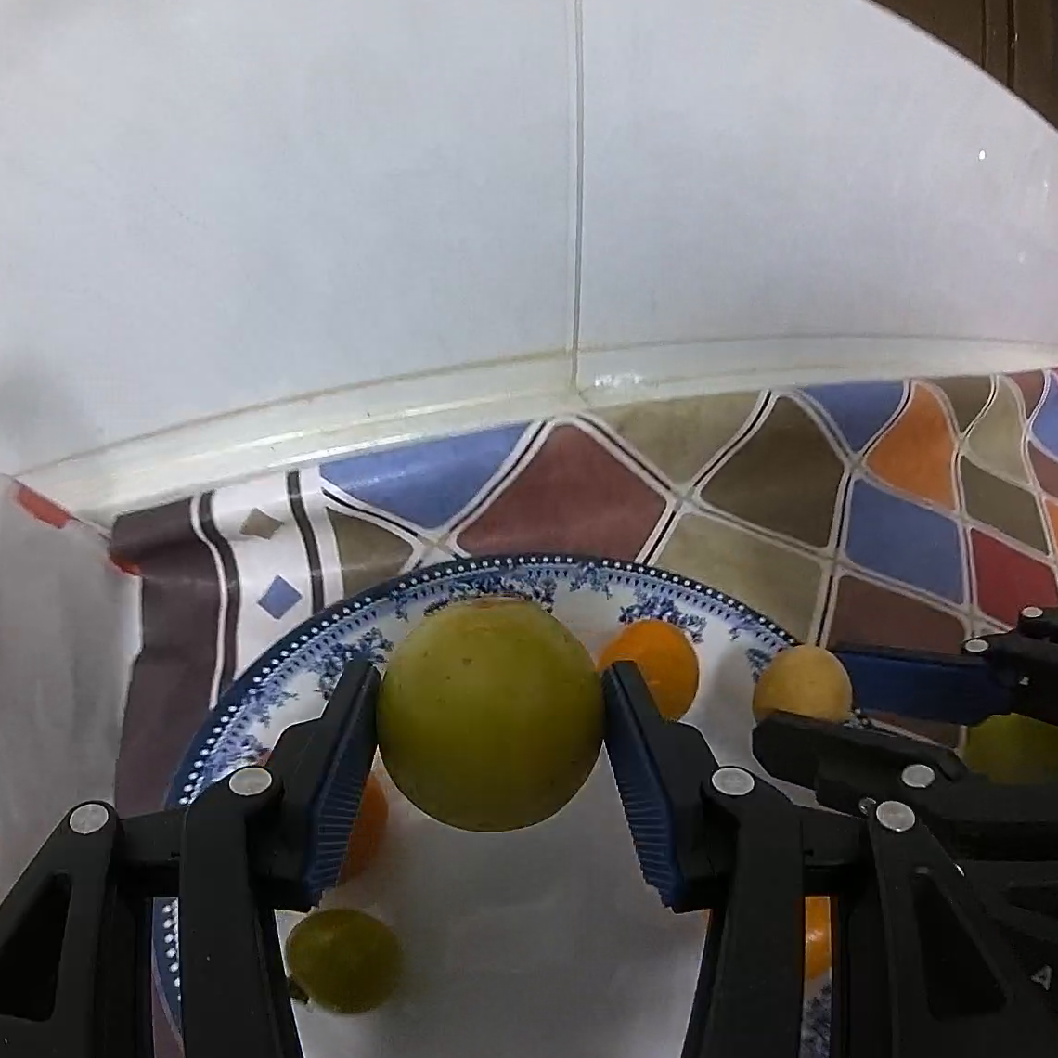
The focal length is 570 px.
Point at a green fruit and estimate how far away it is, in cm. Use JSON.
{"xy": [488, 700], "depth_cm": 9.4}
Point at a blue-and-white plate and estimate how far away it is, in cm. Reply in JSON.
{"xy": [550, 976], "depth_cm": 11.2}
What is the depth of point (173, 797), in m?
0.140
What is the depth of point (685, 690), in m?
0.159
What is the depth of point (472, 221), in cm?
18.2
